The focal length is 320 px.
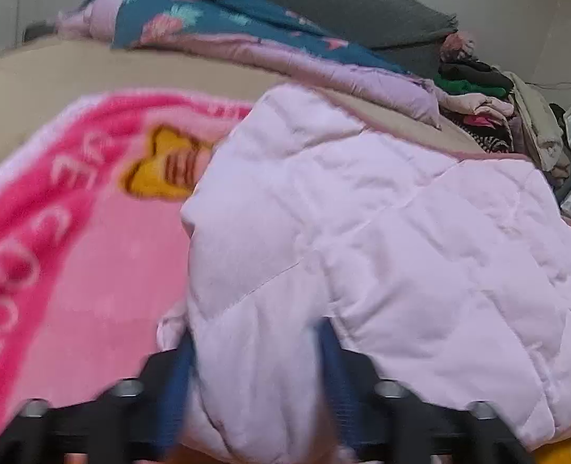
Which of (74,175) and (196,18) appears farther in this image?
(196,18)

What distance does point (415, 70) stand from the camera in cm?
167.5

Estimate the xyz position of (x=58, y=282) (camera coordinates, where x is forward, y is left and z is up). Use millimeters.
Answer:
(180, 155, -33)

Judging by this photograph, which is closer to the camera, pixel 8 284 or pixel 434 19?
pixel 8 284

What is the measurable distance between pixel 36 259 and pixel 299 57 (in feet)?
3.302

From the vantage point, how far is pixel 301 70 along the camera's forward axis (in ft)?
3.167

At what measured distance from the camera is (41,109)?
0.402 metres

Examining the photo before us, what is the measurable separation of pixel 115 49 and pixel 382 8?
4.865 ft

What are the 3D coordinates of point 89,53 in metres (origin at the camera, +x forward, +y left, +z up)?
(0.762, 0.594, 0.574)

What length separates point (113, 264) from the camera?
210 mm

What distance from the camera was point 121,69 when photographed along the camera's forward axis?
0.666 m

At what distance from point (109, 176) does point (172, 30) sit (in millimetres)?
855

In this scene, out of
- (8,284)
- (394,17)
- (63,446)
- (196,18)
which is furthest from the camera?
(394,17)

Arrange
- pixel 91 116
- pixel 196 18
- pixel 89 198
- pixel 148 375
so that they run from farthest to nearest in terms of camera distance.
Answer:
pixel 196 18 → pixel 91 116 → pixel 89 198 → pixel 148 375

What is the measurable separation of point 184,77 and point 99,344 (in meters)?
0.710

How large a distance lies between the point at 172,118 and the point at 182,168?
0.115 m

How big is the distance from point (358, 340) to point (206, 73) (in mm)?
831

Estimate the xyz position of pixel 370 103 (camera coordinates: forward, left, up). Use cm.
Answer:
(100.8, -29.1, 43.2)

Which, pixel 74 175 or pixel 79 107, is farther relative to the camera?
pixel 79 107

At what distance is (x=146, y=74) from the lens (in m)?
0.661

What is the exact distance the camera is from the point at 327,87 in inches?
39.34

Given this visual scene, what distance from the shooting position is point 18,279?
166mm

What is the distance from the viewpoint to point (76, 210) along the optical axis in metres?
0.231
